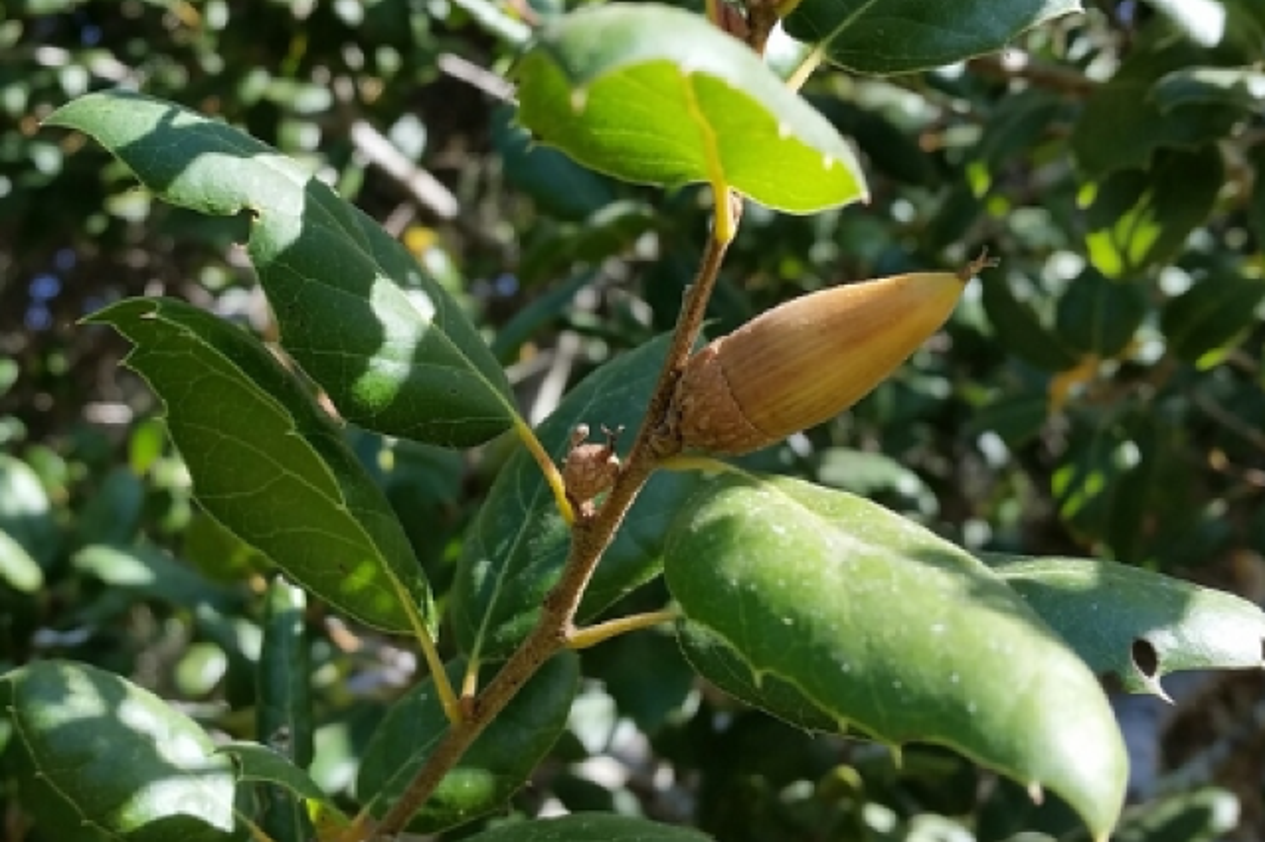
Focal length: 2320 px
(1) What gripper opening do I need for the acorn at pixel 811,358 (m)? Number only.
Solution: 0.010
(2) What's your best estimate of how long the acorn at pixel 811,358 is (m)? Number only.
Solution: 0.030
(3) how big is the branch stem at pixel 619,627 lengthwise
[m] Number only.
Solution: 0.010
